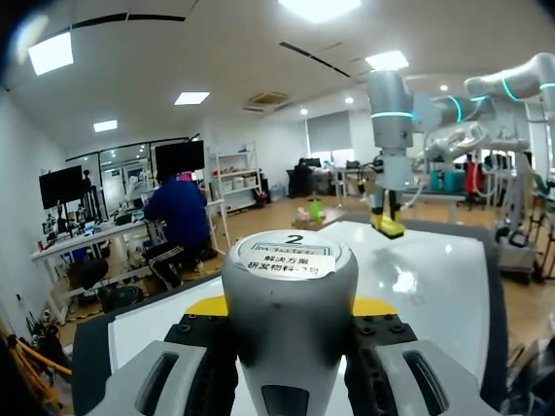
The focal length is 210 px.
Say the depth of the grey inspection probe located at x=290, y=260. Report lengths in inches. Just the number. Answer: 2.8
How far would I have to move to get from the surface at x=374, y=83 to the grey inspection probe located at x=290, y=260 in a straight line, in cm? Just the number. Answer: 46.0
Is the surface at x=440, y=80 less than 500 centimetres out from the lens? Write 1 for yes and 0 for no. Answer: 1
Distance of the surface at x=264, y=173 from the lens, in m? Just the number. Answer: 5.725
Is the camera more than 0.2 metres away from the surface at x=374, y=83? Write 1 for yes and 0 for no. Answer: 1
